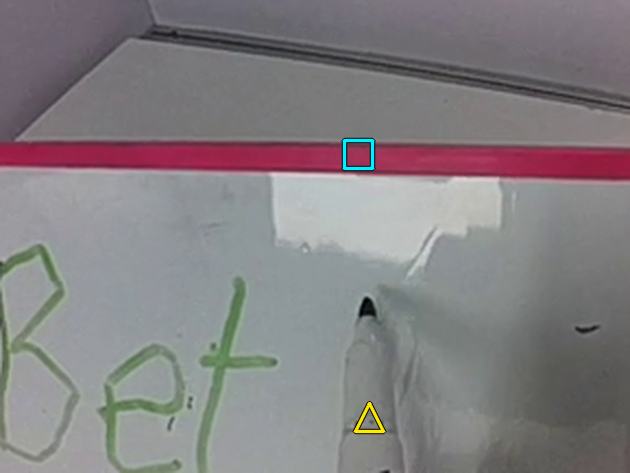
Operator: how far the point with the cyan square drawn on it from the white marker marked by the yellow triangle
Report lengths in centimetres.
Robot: about 6.1 centimeters
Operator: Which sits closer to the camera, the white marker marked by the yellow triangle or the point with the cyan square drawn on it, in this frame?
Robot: the white marker marked by the yellow triangle
